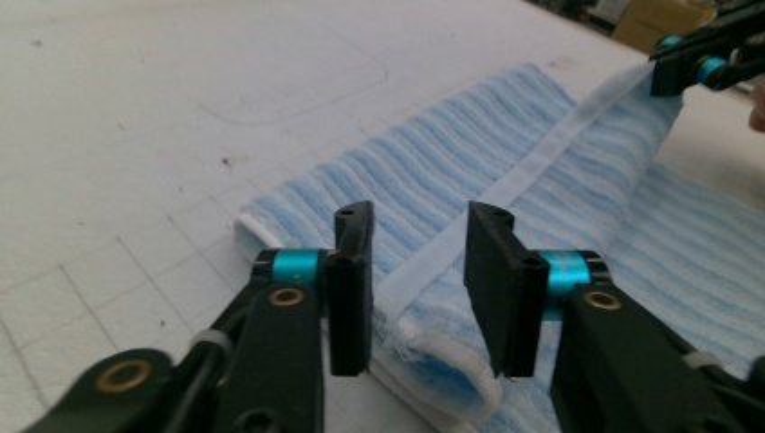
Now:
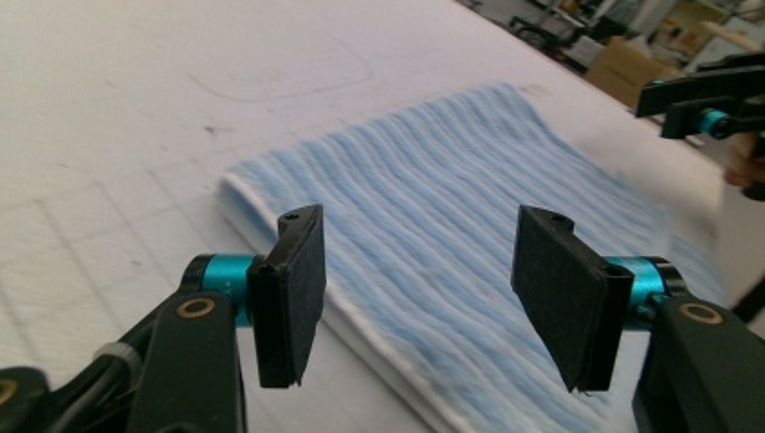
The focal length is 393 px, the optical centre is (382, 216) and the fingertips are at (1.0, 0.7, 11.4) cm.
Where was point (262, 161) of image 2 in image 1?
[278, 194]
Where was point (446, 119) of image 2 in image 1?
[470, 115]
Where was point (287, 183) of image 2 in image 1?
[305, 215]
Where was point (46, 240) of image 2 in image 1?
[70, 310]
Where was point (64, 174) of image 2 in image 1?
[83, 233]
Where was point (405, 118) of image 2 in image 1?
[425, 120]
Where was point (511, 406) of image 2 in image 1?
out of view
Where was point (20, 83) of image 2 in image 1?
[36, 141]
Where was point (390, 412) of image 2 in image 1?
out of view
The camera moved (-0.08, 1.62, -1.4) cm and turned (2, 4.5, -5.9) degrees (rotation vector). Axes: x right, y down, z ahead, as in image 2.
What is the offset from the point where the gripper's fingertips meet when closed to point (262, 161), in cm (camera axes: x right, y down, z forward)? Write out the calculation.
In image 1: (278, 194)
Lens distortion: small
Without the rotation = (278, 194) rotated by (-2, -4.5, 5.9) degrees = (247, 195)
Shift in y = 195 - 161 = 34 px
Pixels from centre = 195 - 216 = -21 px
Depth = (focal length * move down - pixels from centre * move ahead) / shift = (393 * 1.62 - (-21) * (-1.4)) / 34 = (636.66 - 29.4) / 34 = 607.26 / 34 = 17.9 cm
Right of the camera = (x - centre x) * depth / focal length = (262 - 382) * 17.9 / 393 = -5.5 cm
Down from the camera = (y - centre y) * depth / focal length = (161 - 216) * 17.9 / 393 = -2.5 cm
Offset = (right, down, depth) - fingertips = (-5.5, -2.5, 17.9) - (1.0, 0.7, 11.4) = (-6.5, -3.2, 6.5) cm
Would closing now pinch that exact spot? no
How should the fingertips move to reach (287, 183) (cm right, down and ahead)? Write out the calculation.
In image 1: (305, 215)
Lens distortion: small
Without the rotation = (305, 215) rotated by (-2, -4.5, 5.9) degrees = (272, 219)
Shift in y = 219 - 183 = 36 px
Pixels from centre = 219 - 216 = 3 px
Depth = (focal length * move down - pixels from centre * move ahead) / shift = (393 * 1.62 - 3 * (-1.4)) / 36 = (636.66 - (-4.2)) / 36 = 640.86 / 36 = 17.8 cm
Right of the camera = (x - centre x) * depth / focal length = (287 - 382) * 17.8 / 393 = -4.3 cm
Down from the camera = (y - centre y) * depth / focal length = (183 - 216) * 17.8 / 393 = -1.5 cm
Offset = (right, down, depth) - fingertips = (-4.3, -1.5, 17.8) - (1.0, 0.7, 11.4) = (-5.3, -2.2, 6.4) cm
Would closing now pinch that exact spot? no
